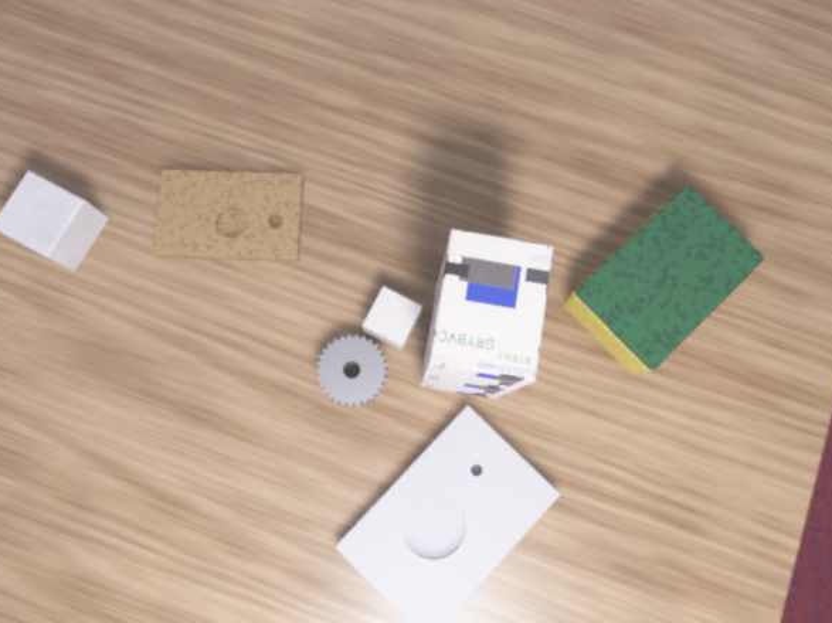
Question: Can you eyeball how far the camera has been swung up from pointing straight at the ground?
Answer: about 10°

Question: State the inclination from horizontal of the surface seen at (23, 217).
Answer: about 0°

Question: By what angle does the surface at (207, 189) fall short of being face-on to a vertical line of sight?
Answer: about 0°

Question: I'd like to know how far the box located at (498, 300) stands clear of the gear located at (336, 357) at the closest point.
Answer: about 2 centimeters

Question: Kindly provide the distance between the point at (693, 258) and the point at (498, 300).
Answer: about 17 centimeters

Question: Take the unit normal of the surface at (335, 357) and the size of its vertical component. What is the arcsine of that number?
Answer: about 90°

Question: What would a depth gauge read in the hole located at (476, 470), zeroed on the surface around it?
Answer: about 1 centimeter

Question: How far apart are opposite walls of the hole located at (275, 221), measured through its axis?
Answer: about 1 centimeter

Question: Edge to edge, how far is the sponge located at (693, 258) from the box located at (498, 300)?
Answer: about 3 centimeters

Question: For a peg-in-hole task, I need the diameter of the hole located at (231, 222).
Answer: about 2 centimeters

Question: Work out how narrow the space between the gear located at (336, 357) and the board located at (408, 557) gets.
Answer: about 4 centimeters

